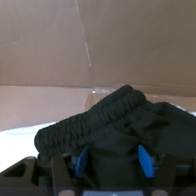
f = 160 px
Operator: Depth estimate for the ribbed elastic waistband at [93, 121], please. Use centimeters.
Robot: I'd say 15.8 cm.
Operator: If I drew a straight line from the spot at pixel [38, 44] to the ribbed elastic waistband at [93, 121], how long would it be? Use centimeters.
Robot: The distance is about 16.2 cm.
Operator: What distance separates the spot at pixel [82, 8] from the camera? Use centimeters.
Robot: The depth is 16.9 cm.
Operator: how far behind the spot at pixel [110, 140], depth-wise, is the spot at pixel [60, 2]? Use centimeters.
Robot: Around 2.9 cm, I think.
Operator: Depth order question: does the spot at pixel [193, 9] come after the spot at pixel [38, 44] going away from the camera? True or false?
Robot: False
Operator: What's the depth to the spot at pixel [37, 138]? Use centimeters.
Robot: It's about 15.1 cm away.
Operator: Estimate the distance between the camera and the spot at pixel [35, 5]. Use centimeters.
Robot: Roughly 18.1 cm.
